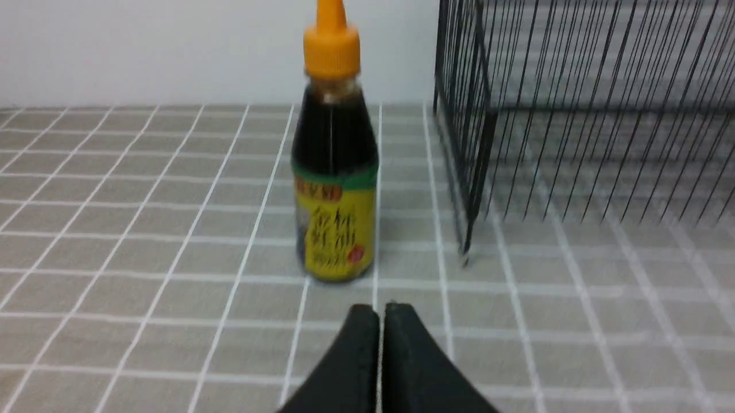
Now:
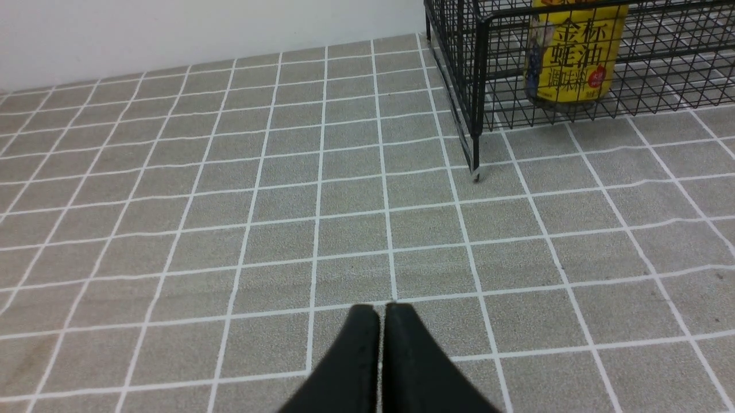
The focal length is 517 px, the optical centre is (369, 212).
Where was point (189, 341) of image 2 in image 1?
[160, 395]
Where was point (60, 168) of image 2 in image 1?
[59, 193]
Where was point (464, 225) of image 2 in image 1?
[448, 308]
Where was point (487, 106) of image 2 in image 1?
[485, 193]
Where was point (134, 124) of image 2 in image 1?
[140, 158]
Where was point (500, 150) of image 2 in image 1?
[491, 238]
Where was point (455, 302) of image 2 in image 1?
hidden
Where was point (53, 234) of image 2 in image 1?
[41, 261]
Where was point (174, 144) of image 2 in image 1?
[177, 183]
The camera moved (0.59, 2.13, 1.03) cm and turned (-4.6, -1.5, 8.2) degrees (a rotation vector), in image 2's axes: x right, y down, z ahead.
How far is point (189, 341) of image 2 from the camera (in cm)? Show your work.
Match in image 1: (160, 395)
Lens distortion: small
Without the rotation = (160, 395) rotated by (4.6, 1.5, -8.2) degrees = (205, 374)
Shift in y = 374 - 341 = 33 px
Pixels from centre = 374 - 212 = 162 px
Depth = (focal length * move down - pixels from centre * move ahead) / shift = (517 * 2.13 - 162 * 1.03) / 33 = (1101.21 - 166.86) / 33 = 934.35 / 33 = 28.3 cm
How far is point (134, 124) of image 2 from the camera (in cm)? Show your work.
Match in image 1: (140, 158)
Lens distortion: small
Without the rotation = (140, 158) rotated by (4.6, 1.5, -8.2) degrees = (146, 149)
Shift in y = 149 - 124 = 25 px
Pixels from centre = 149 - 212 = -63 px
Depth = (focal length * move down - pixels from centre * move ahead) / shift = (517 * 2.13 - (-63) * 1.03) / 25 = (1101.21 - (-64.89)) / 25 = 1166.1 / 25 = 46.6 cm
